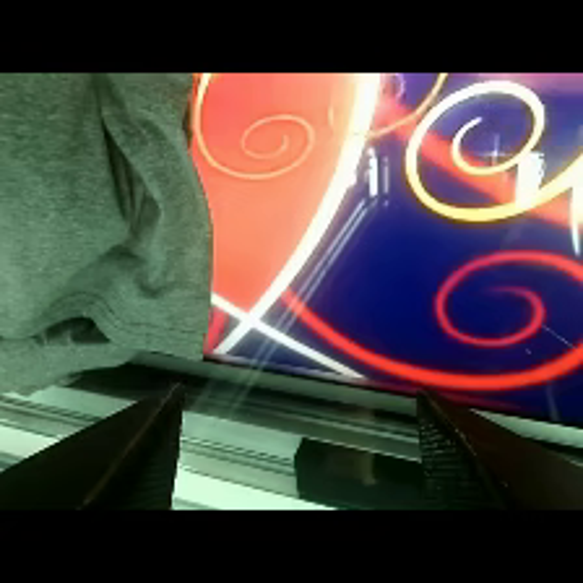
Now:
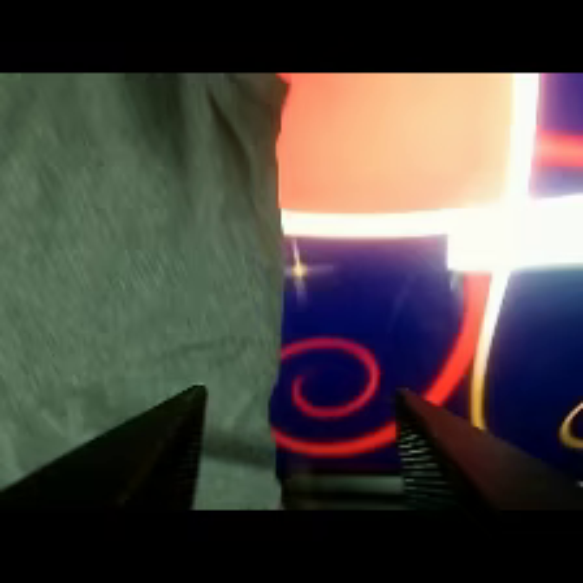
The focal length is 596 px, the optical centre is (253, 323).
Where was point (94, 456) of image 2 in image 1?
on the gripper
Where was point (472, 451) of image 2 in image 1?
on the gripper
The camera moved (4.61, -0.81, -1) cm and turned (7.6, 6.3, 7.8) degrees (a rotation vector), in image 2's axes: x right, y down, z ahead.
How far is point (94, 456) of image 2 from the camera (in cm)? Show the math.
Same point in image 1: it moves with the camera, so can't triangulate
Depth by eye ≈ 12.4 cm
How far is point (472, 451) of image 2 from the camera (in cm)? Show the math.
Same point in image 1: it moves with the camera, so can't triangulate
Depth by eye ≈ 13.1 cm
